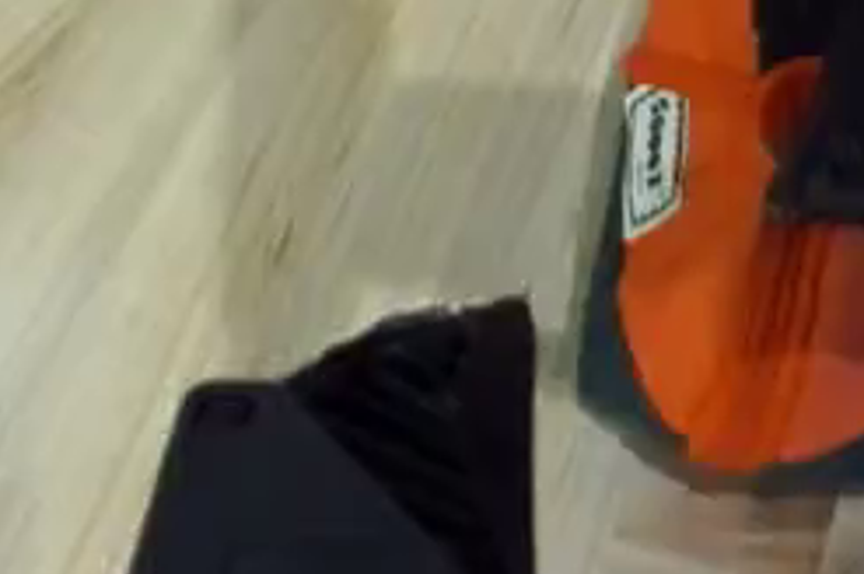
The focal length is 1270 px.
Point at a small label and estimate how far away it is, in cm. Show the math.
Position in the image: (655, 106)
Endpoints: (652, 226), (658, 90)
Span in the image = √((658 - 652)² + (226 - 90)²) = 136 px
Actual span ≈ 2.9 cm
Depth = focal length × actual span / span in the image = 1270 × 2.9 / 136 = 27.1 cm
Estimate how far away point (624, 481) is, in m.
0.291
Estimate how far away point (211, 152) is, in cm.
32.8
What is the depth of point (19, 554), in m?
0.281
